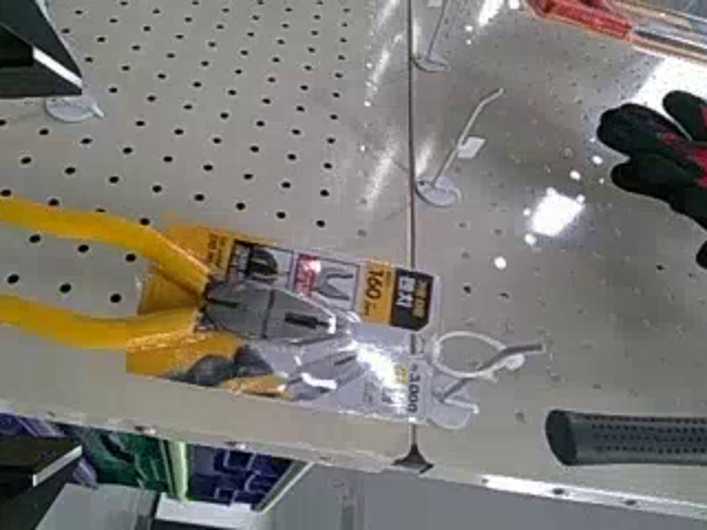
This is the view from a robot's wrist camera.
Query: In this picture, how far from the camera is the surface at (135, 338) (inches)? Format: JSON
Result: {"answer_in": 7.1}
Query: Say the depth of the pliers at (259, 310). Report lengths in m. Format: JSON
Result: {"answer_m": 0.196}
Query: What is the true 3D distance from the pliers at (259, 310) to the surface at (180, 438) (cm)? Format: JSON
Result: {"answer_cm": 11.3}
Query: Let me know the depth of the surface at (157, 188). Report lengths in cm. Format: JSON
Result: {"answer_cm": 32.0}
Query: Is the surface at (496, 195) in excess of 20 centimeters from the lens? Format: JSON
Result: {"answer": true}
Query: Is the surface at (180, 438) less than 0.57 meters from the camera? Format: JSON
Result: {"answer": true}
